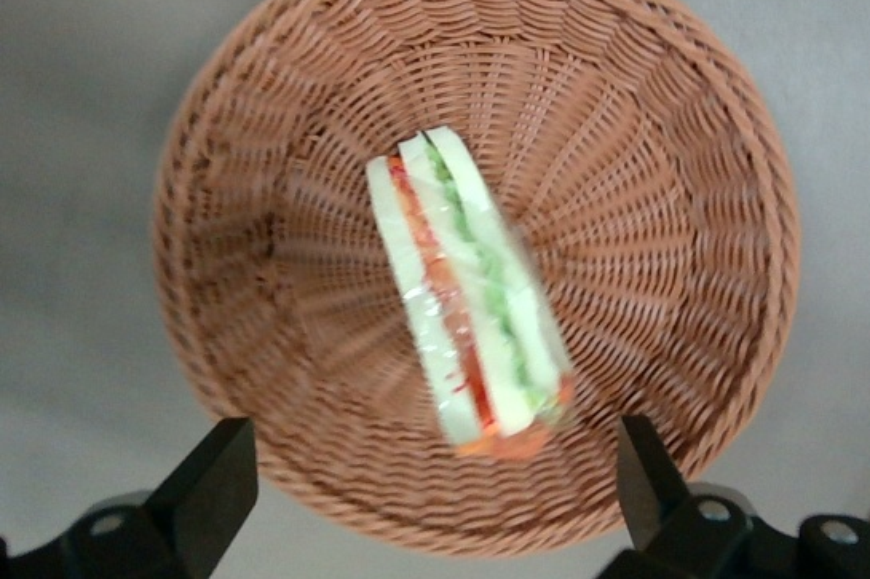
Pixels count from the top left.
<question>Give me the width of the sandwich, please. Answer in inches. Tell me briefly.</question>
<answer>Close to 2.0 in.</answer>
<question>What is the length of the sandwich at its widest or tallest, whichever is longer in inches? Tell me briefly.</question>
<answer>close to 5.5 in</answer>
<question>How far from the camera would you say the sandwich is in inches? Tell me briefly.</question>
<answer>Approximately 9.3 in.</answer>
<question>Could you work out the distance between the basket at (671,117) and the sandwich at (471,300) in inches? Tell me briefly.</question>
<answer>About 5.3 in, straight-line.</answer>
